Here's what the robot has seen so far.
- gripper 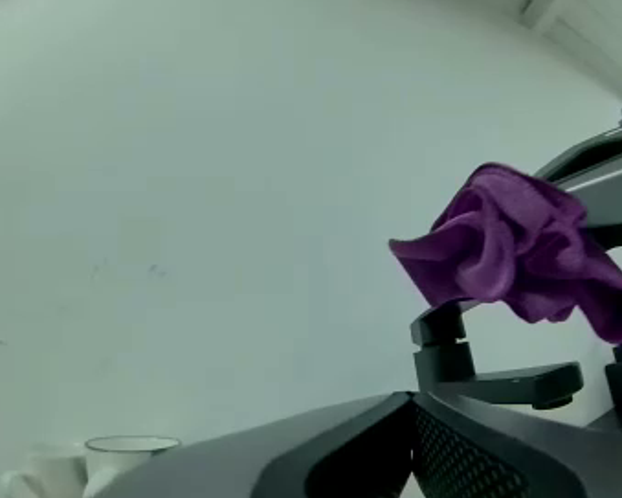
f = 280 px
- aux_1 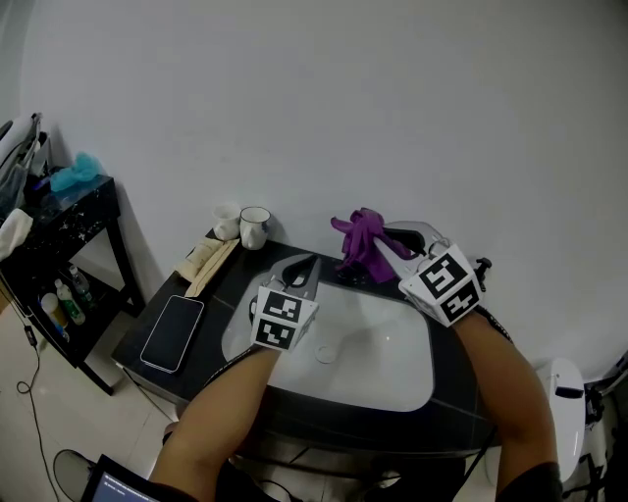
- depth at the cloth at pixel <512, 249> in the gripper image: 99 mm
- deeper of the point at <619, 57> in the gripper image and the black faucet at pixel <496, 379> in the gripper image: the point at <619, 57> in the gripper image
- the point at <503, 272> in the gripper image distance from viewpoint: 100 mm
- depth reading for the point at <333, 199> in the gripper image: 352 mm
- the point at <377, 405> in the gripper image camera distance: 92 mm
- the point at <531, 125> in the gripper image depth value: 511 mm
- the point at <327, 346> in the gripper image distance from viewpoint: 272 mm
